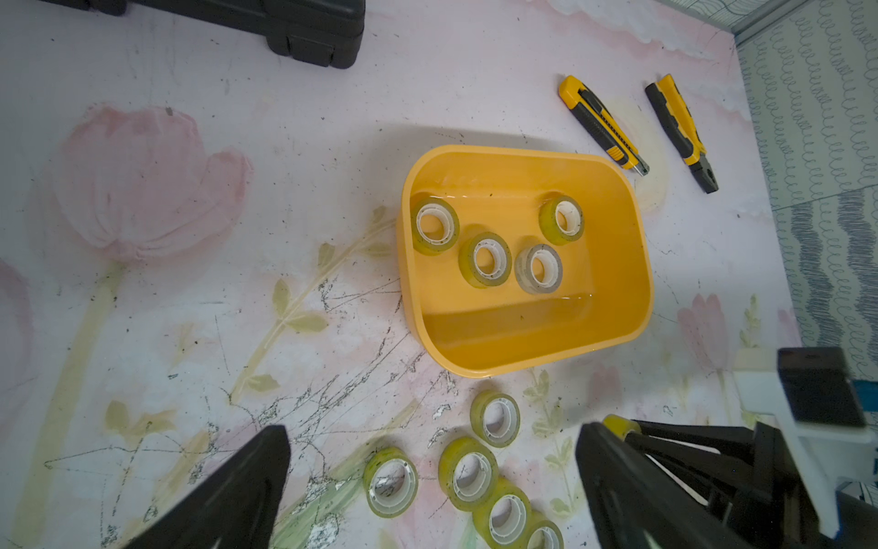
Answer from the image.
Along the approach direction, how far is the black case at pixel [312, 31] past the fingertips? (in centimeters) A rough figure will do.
22 cm
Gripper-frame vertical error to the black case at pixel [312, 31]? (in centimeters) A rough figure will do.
13 cm up
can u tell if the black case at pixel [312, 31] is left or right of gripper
left
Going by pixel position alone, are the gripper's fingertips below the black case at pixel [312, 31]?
yes
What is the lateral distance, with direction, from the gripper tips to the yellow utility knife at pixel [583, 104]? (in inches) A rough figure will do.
7 in right
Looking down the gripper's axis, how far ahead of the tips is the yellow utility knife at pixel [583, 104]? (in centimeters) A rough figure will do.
35 cm
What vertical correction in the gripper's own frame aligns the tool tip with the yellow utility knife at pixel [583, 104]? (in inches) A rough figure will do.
3 in up
